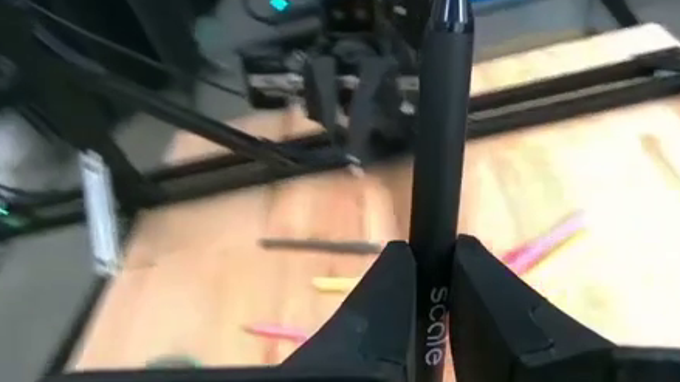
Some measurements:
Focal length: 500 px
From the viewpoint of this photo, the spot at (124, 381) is four centimetres away.
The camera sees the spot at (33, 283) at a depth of one hundred ninety-one centimetres.
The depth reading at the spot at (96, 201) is sixty-four centimetres.
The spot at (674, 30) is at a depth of two hundred twenty centimetres.
